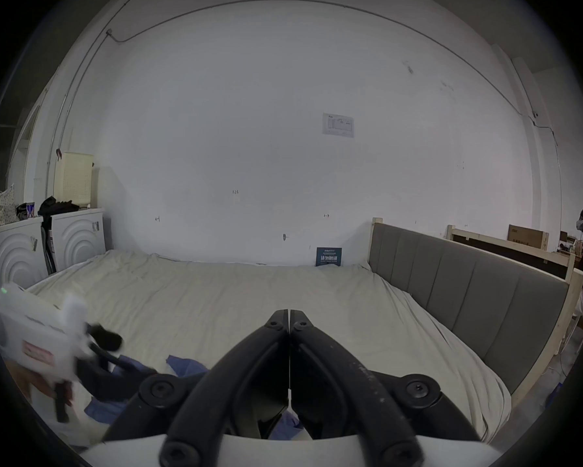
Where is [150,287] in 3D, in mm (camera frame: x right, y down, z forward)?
(-653, 249, 671)

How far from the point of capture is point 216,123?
3.547 feet

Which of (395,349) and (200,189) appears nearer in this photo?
(395,349)

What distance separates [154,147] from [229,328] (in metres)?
1.420

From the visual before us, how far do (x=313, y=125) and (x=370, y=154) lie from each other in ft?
1.475

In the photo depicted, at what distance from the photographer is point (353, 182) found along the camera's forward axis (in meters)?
1.186

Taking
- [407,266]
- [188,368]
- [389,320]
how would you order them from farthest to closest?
[407,266] → [389,320] → [188,368]

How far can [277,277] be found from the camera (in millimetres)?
972

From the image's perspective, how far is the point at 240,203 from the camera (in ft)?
3.873

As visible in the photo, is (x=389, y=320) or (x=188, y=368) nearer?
(x=188, y=368)

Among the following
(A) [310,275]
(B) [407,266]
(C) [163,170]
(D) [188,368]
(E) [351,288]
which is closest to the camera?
(D) [188,368]

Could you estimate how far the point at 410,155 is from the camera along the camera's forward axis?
116.1cm

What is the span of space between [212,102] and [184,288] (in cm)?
124.5

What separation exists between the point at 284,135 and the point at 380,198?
2.614ft

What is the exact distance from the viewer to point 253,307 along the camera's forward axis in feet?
2.155

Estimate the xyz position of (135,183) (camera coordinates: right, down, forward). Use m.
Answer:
(-1.267, -0.401, 1.116)

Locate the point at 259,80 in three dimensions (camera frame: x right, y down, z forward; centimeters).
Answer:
(-23.7, -111.6, 103.2)

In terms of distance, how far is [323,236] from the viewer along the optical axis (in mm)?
1235

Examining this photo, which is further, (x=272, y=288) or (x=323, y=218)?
(x=323, y=218)

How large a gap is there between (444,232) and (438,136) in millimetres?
854

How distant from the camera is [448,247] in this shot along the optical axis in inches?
19.21

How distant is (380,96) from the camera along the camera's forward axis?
3.534 ft

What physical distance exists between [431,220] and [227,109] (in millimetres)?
1794
